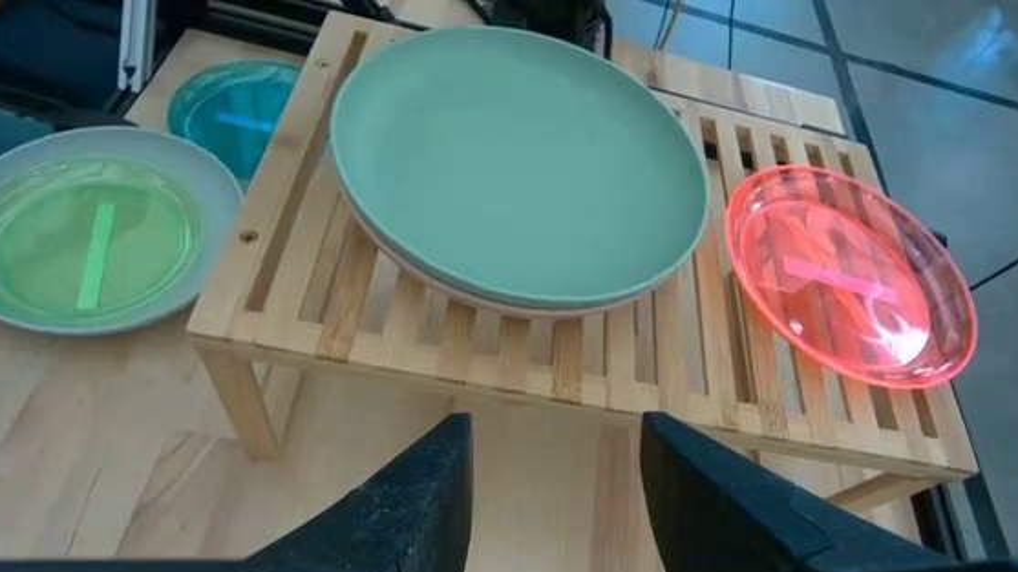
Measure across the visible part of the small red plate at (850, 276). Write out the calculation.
Real span ~ 15.4 cm
Edge pixels: (731, 198), (970, 357)
Span in the image = sqrt((970 - 731)**2 + (357 - 198)**2) = 287 px
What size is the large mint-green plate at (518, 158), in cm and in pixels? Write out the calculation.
Real span ~ 16.5 cm
Edge pixels: (335, 107), (701, 229)
Span in the image = sqrt((701 - 335)**2 + (229 - 107)**2) = 386 px
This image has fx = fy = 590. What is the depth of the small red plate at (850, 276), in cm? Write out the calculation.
Depth = focal length * real span / span in the image = 590 * 15.4 / 287 = 31.7 cm
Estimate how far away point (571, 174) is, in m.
0.29
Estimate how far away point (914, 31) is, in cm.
284.1
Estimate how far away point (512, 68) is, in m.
0.30
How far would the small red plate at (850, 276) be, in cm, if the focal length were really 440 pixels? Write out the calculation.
Depth = focal length * real span / span in the image = 440 * 15.4 / 287 = 23.6 cm
